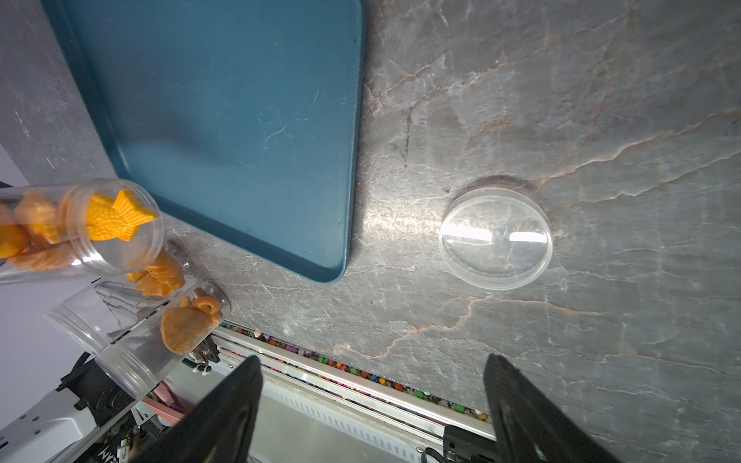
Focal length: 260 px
Suppose the picture were reflected as in a mirror. Where would the gripper sit relative to the jar at [88, 227], right or left?
=> Left
The jar at [88, 227] lands on which side, left or right, if the image is flipped top-to-bottom?
=> Left
